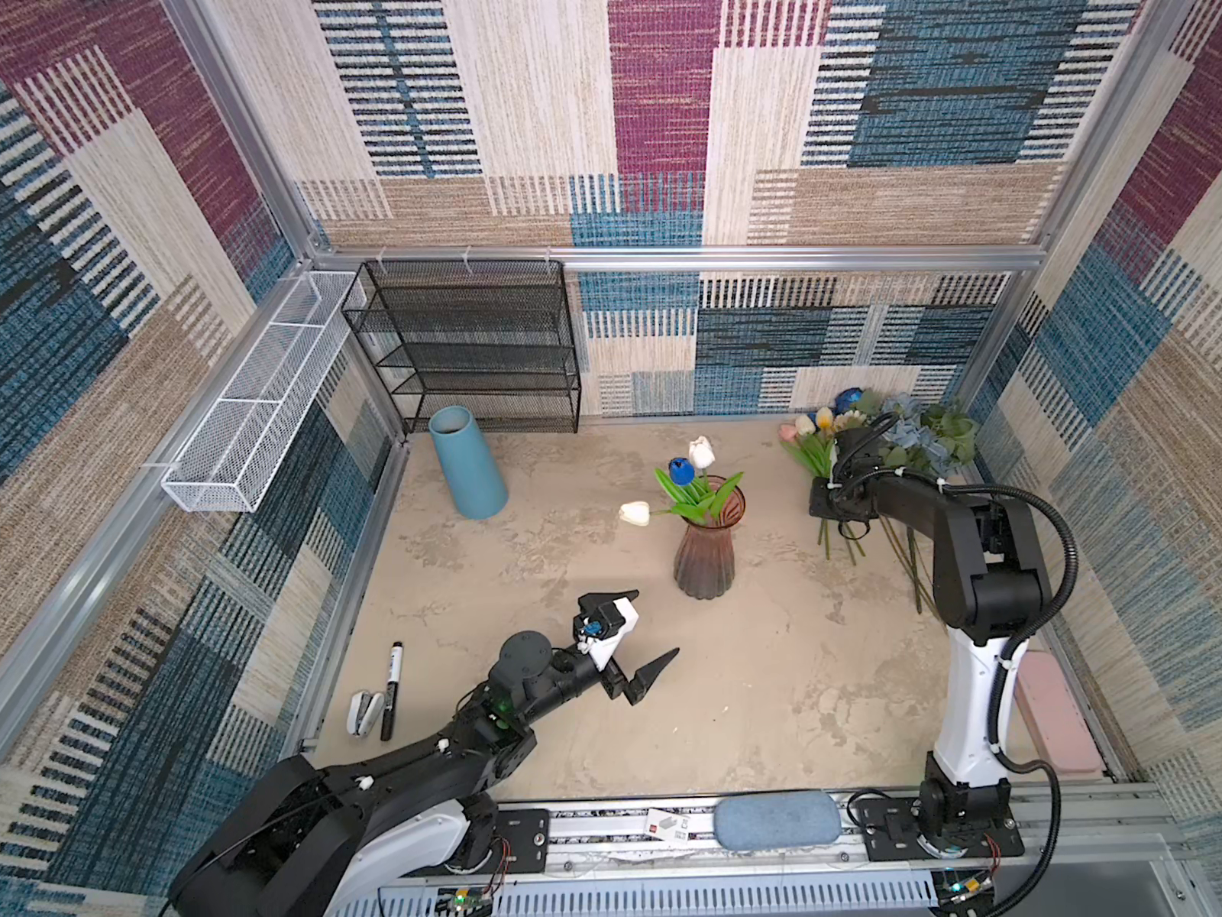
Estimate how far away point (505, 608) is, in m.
0.96
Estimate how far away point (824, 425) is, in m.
1.17
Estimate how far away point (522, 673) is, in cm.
61.7
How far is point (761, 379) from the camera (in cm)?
122.0
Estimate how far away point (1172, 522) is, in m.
0.75
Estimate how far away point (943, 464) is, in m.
1.08
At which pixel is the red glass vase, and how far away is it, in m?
(703, 568), 1.029 m
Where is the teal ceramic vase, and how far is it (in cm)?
(480, 491), 105.0 cm
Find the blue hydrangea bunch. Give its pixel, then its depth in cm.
(919, 435), 108.3 cm
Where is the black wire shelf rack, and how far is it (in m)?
(489, 343), 1.127 m
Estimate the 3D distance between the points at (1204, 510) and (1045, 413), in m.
0.34
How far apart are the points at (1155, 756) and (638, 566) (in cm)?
78.4
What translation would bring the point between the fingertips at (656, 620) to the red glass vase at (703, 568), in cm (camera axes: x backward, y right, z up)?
-25.0, 8.4, 3.1
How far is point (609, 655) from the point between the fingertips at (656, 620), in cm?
10.9
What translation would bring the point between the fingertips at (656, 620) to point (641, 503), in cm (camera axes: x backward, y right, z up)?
-1.1, -2.1, 15.8
